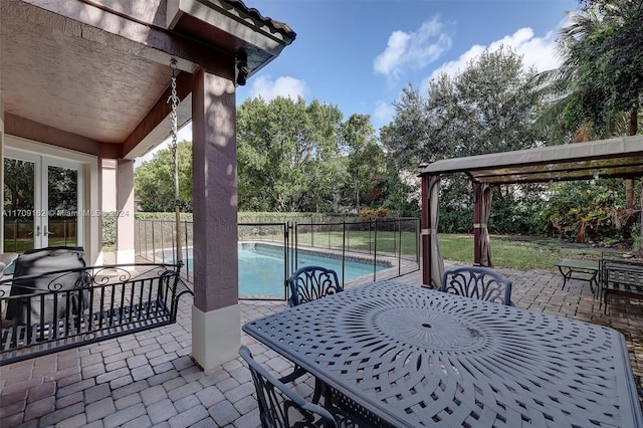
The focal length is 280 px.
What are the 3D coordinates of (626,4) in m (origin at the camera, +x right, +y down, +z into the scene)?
(6.09, -4.19, 5.67)

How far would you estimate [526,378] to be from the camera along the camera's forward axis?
1.21 m

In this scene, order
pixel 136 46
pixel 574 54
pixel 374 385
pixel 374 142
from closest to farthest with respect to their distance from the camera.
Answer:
pixel 374 385 → pixel 136 46 → pixel 574 54 → pixel 374 142

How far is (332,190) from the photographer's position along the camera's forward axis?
67.5ft

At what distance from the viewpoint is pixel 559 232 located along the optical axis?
11625 mm

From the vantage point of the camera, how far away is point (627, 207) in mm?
8656

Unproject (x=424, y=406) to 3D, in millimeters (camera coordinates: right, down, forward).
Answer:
(385, 720, 1061)

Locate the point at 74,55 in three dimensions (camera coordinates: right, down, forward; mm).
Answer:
(-2134, -1369, 2453)

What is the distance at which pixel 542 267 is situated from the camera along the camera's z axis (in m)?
6.91

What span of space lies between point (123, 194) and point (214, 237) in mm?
4863

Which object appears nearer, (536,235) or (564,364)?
(564,364)

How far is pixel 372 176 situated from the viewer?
19797mm

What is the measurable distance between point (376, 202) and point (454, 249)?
10660 millimetres

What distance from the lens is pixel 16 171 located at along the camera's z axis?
4.62 meters

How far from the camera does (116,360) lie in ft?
8.78

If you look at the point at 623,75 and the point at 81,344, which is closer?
the point at 81,344

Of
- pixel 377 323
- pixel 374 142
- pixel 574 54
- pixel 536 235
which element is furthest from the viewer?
pixel 374 142

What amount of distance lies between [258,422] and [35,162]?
5760 mm

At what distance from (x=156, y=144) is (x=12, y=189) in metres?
2.30

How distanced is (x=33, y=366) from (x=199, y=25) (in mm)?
3315

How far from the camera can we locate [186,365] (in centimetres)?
257

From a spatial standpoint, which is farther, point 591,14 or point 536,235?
point 536,235

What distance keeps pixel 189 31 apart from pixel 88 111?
2.64m
